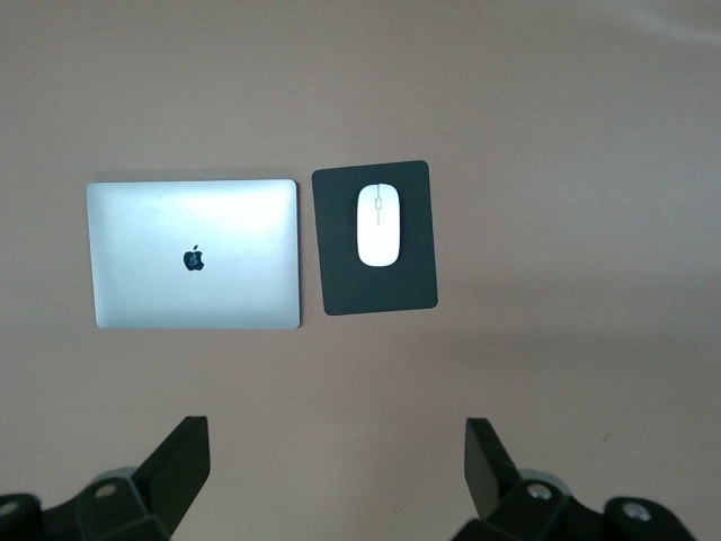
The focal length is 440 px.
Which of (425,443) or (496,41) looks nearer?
(496,41)

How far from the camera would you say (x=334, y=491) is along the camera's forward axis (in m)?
0.66

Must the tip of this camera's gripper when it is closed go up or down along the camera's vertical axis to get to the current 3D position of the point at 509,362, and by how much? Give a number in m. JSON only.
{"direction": "down", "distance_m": 0.064}

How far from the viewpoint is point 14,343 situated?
2.151ft

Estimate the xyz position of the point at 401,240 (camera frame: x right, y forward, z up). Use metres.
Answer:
(0.053, 0.619, 0.049)

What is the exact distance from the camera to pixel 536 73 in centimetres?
59.1

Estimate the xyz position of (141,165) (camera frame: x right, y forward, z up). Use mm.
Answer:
(-319, 621, 158)

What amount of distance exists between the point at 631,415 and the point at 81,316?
2.718ft

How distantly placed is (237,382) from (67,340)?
265 mm

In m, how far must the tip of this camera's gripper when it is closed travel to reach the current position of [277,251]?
0.48

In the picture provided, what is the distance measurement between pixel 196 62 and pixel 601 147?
1.880ft

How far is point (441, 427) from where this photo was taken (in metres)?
0.65

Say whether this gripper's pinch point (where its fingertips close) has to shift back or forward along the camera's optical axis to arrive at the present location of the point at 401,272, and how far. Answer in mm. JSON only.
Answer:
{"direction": "forward", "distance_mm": 460}

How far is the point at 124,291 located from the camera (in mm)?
637

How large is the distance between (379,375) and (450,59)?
45.6 centimetres

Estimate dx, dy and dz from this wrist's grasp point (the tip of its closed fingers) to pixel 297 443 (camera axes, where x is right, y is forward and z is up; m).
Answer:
(-0.090, 0.494, -0.192)

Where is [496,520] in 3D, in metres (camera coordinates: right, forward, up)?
(0.028, 0.091, -0.051)

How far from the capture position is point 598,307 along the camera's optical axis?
622 millimetres

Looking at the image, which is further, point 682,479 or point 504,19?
point 682,479

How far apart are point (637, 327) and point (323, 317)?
17.77 inches

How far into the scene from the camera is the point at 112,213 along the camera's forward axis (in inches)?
24.53

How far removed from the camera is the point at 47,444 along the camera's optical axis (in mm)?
671

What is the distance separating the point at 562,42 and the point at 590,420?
1.762ft

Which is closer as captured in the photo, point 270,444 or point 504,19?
point 504,19

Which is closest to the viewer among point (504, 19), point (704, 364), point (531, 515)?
point (531, 515)

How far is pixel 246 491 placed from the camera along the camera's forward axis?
669 millimetres

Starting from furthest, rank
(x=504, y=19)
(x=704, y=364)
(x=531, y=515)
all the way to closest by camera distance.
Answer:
(x=704, y=364) → (x=504, y=19) → (x=531, y=515)
